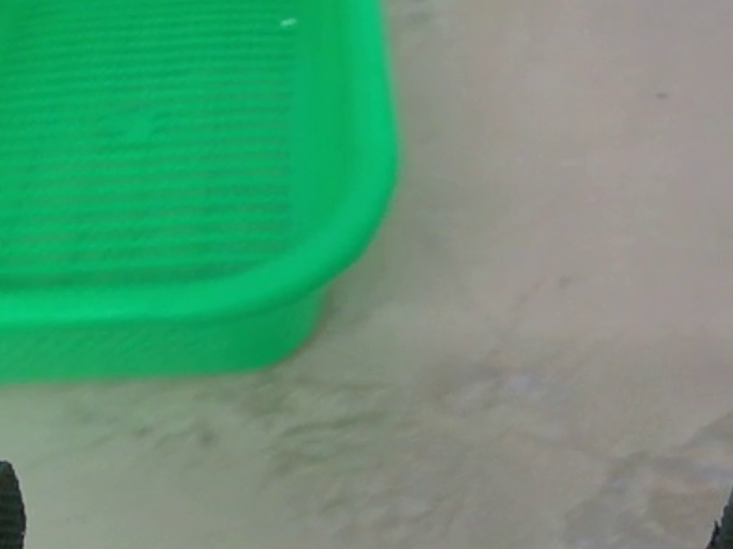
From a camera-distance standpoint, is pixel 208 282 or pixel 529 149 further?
pixel 529 149

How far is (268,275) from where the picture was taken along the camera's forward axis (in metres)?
0.21

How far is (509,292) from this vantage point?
0.32 m

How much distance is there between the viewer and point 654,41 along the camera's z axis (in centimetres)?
42.4

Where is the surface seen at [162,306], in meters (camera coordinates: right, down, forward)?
(-0.057, 0.009, 0.203)

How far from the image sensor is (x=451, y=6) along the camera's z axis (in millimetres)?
449

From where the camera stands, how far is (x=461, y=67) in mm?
412

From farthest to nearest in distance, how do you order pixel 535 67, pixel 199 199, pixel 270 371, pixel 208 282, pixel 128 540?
pixel 535 67 > pixel 199 199 > pixel 270 371 > pixel 128 540 > pixel 208 282

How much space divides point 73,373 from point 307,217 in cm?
12.2

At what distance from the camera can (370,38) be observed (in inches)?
10.57

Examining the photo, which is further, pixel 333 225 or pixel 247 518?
pixel 247 518

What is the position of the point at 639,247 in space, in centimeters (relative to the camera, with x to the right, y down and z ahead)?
(12.3, -1.2, 33.0)

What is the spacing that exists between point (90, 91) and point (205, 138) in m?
0.08

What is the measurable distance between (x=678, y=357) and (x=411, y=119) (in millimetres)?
179

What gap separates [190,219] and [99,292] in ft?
0.46

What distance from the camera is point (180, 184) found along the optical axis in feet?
1.18

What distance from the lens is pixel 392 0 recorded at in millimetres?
454

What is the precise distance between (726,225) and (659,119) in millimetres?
75

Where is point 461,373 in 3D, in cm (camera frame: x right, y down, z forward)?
(3.8, 4.0, 29.3)

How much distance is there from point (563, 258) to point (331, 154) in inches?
4.70

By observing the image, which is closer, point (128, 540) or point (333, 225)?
point (333, 225)

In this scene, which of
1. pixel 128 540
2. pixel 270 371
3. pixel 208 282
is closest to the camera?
pixel 208 282

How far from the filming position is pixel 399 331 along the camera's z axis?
0.31 meters
